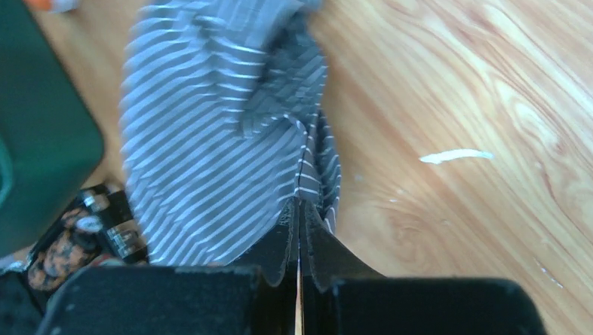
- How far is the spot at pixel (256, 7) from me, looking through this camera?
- It's roughly 146 millimeters from the lens.
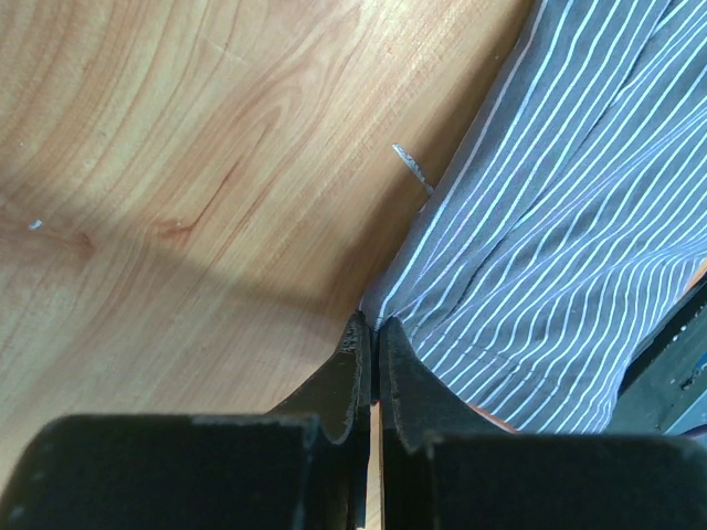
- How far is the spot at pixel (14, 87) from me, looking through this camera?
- It's roughly 89 millimeters from the lens.
